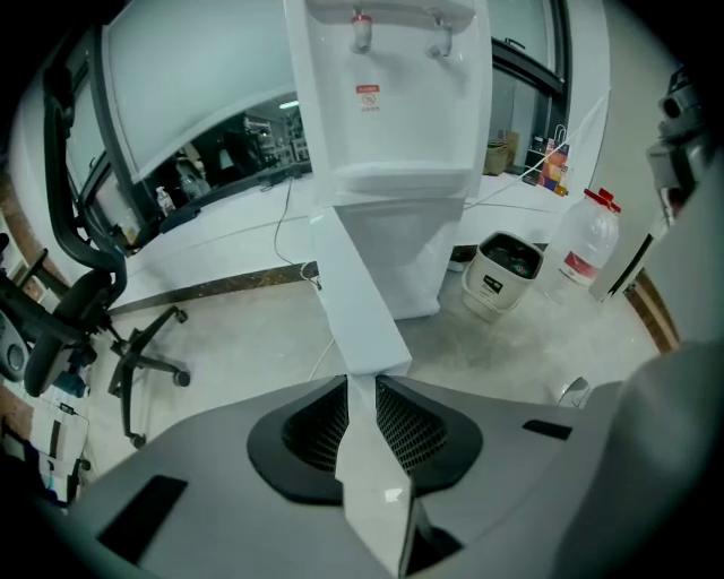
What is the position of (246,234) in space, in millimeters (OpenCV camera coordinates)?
(-438, -211, 564)

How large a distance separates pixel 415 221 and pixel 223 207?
0.653 m

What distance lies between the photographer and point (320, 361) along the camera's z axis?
48.7 centimetres

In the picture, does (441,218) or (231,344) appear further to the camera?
(231,344)

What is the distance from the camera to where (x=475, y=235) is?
648 millimetres

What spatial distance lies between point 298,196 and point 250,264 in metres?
0.357

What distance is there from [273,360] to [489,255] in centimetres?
83.1

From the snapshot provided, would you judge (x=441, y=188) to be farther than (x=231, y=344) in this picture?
No

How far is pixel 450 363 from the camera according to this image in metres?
0.442

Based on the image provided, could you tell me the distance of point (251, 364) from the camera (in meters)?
0.482

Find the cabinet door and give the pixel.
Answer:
(353, 283)

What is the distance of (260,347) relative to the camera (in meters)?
0.523

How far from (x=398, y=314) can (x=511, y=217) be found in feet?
2.292

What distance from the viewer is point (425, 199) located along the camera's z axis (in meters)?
0.271

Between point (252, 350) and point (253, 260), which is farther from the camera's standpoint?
point (253, 260)

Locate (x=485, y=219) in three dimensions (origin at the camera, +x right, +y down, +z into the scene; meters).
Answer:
(0.527, -0.295, 0.597)

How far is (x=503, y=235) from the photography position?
1.694ft

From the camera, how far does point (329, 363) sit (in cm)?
48.0
